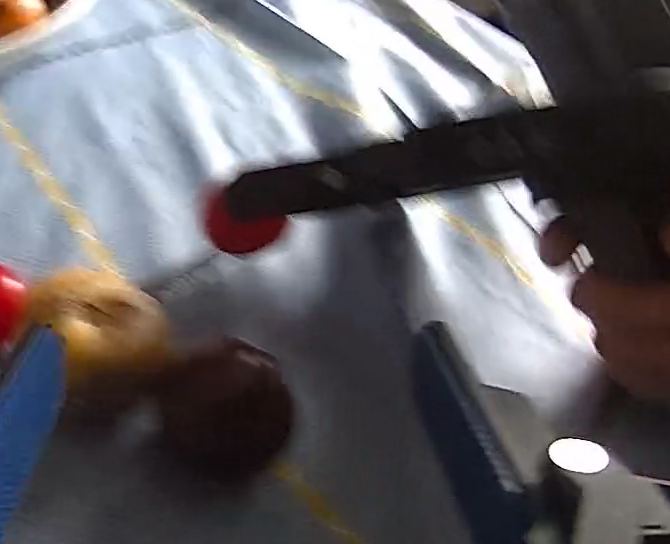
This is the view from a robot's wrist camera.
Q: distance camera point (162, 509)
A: 162 mm
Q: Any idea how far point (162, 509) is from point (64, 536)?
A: 29 mm
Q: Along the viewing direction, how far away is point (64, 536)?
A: 148 mm
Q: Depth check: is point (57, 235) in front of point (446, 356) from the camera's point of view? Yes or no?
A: no
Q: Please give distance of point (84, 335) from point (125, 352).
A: 12 mm
